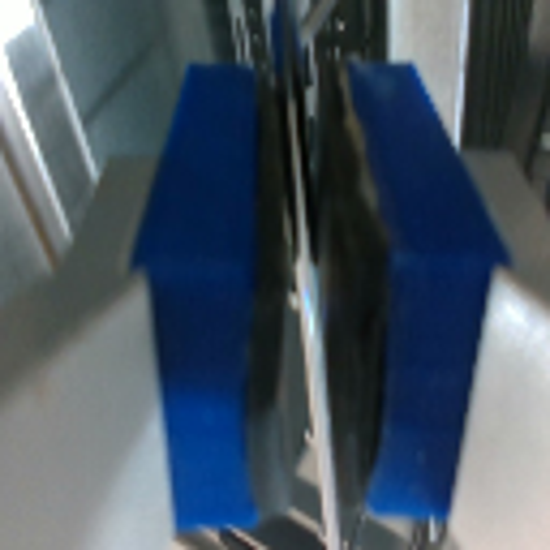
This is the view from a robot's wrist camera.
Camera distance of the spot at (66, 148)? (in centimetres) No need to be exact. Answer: Roughly 13 centimetres.
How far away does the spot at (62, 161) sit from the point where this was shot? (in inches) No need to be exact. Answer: 5 inches.
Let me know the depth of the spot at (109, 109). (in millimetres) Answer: The spot at (109, 109) sits about 147 millimetres away.
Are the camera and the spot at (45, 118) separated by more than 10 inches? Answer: Nope.
